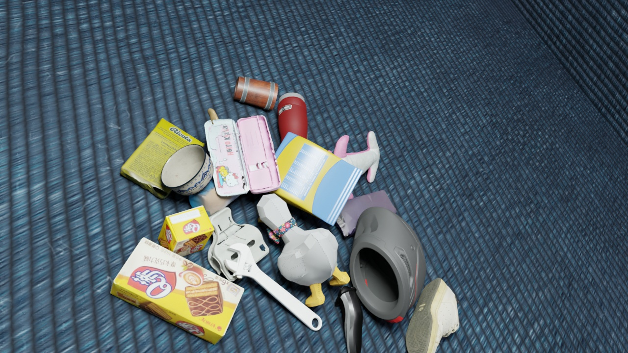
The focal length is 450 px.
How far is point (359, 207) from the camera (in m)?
1.180
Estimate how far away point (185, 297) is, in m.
0.855
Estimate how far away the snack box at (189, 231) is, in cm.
93.5
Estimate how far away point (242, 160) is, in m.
1.032
